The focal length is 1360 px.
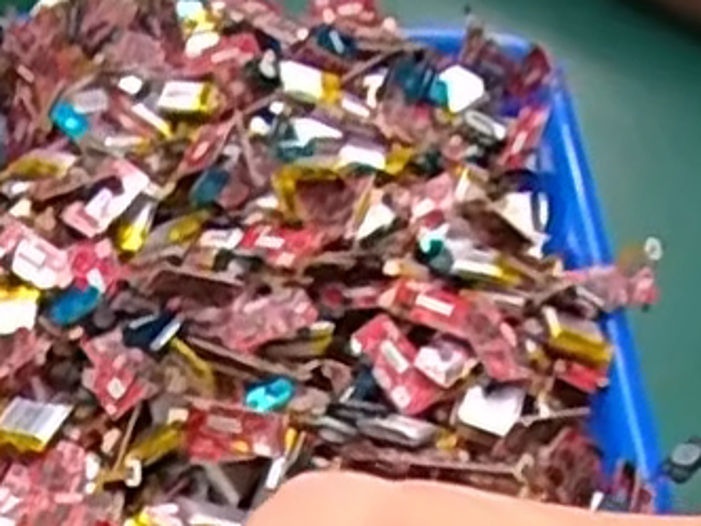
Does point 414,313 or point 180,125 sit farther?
point 180,125

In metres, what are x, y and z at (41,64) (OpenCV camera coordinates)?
(-0.113, -0.072, 0.490)

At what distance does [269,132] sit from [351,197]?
0.058 m

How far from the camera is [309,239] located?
42.4 cm

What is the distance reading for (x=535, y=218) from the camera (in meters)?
0.495

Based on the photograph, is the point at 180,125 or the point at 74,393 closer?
the point at 74,393

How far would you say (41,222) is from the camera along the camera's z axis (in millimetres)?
442

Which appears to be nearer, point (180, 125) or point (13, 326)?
point (13, 326)

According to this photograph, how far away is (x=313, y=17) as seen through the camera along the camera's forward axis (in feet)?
1.863

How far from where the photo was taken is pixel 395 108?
0.504 meters

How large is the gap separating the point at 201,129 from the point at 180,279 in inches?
3.92

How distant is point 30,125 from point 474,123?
166 mm

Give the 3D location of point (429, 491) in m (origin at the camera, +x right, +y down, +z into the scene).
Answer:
(0.013, 0.036, 0.217)

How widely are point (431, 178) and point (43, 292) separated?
0.135 meters

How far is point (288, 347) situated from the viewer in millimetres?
416

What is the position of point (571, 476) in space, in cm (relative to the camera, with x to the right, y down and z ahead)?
(5.8, 5.7, 36.6)

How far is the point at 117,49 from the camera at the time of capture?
54.3 cm

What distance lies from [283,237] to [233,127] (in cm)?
5.8

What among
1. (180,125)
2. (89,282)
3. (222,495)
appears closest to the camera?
(222,495)

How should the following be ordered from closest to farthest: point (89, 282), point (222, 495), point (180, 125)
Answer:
point (222, 495) < point (89, 282) < point (180, 125)

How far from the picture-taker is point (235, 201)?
0.457 meters

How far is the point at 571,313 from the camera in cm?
42.2

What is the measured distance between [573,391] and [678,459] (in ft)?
0.129
